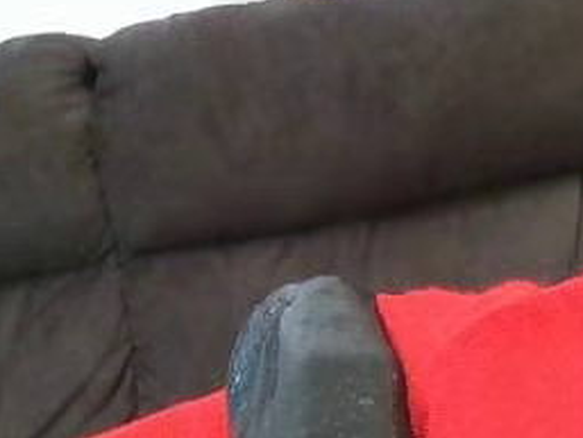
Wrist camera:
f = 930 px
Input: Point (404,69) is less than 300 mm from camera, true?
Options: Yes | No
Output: No
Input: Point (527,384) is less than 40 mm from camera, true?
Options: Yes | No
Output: No
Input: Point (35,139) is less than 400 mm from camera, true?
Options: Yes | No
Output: No
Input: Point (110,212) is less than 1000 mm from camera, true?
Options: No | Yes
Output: Yes
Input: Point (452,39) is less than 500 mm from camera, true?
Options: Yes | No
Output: No
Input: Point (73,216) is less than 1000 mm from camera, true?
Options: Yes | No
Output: Yes
